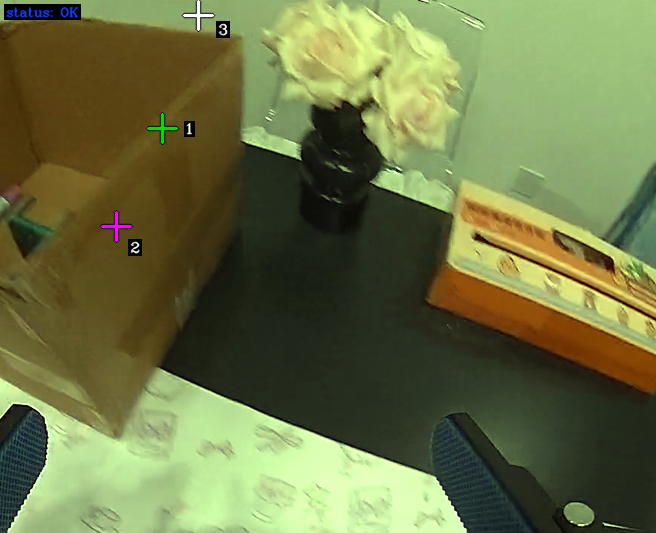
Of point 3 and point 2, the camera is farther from point 3.
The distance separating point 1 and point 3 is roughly 115.0cm.
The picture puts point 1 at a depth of 25.0cm.
